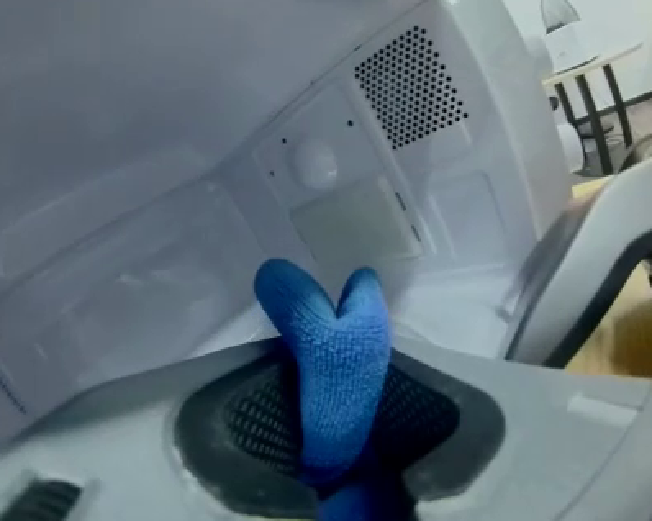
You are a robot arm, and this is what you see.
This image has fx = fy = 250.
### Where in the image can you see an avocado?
not in the image

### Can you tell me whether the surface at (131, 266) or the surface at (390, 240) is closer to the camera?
the surface at (390, 240)

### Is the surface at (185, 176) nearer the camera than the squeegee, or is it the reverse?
not in view

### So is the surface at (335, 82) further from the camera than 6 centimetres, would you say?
yes

